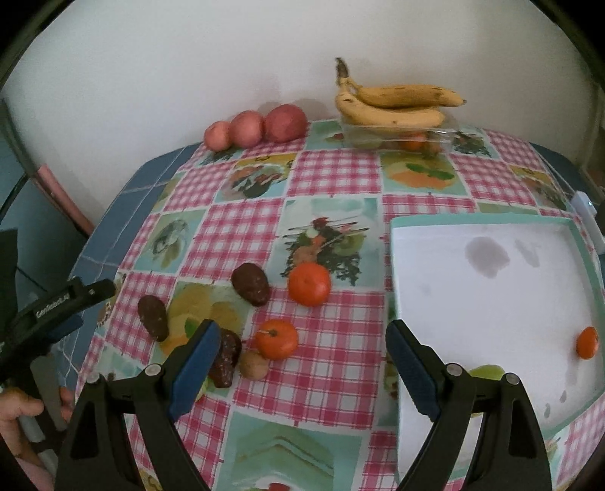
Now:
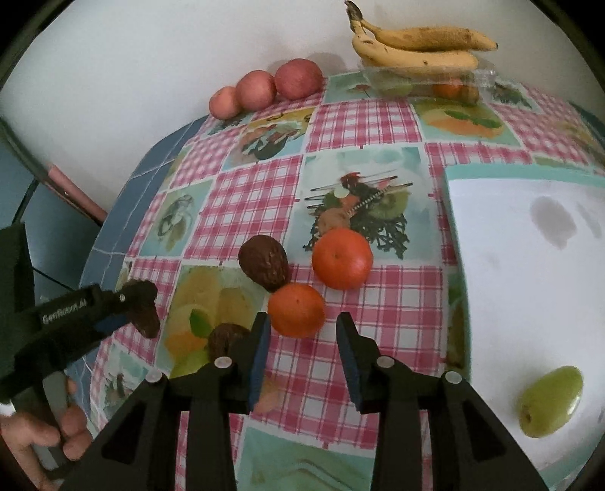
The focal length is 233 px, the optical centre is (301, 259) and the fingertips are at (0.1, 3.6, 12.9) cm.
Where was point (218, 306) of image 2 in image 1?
[210, 317]
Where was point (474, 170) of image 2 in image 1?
[418, 220]
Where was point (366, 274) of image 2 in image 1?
[326, 296]
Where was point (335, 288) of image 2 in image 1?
[304, 306]
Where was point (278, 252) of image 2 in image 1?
[262, 277]
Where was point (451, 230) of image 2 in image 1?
[391, 267]
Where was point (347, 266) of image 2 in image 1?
[312, 290]
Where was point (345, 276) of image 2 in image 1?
[311, 297]
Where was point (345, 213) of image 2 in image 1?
[314, 250]
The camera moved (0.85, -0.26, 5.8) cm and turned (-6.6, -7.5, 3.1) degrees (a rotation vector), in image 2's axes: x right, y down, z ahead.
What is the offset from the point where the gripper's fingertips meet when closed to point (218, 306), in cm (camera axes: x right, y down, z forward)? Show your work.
Same point in image 1: (210, 317)
Lens distortion: too large to triangulate
Depth ≈ 19.1 cm
Right of the camera ≈ -7.3 cm
Down from the camera ≈ 4.1 cm
Offset = (right, down, depth) − fingertips = (-7.3, 4.1, 19.1) − (0.1, 3.6, 12.9) = (-7.4, 0.5, 6.2) cm
Is that point where the fingertips would close? no
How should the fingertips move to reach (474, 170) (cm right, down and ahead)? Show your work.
Same point in image 1: (418, 220)
Lens distortion: too large to triangulate
Depth ≈ 12.6 cm
Right of the camera ≈ 12.7 cm
Down from the camera ≈ -6.5 cm
Offset = (right, down, depth) − fingertips = (12.7, -6.5, 12.6) − (0.1, 3.6, 12.9) = (12.6, -10.1, -0.3) cm
Is that point where the fingertips would close? no
